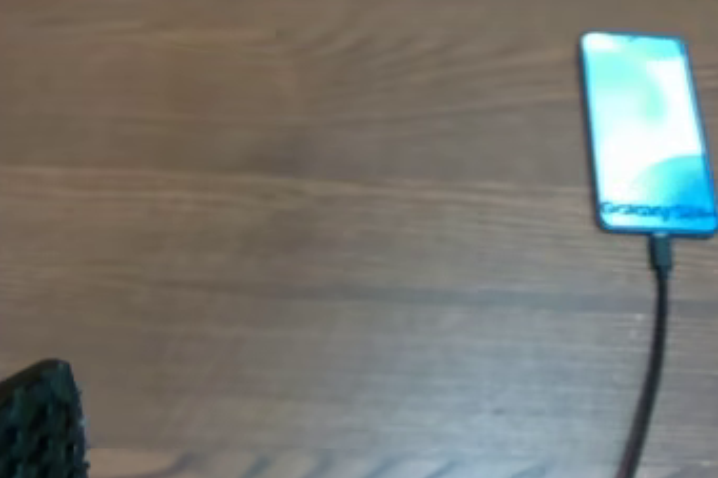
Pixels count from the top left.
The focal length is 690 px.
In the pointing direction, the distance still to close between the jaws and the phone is 0.340 meters.
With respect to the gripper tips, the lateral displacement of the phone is 0.155 meters right.
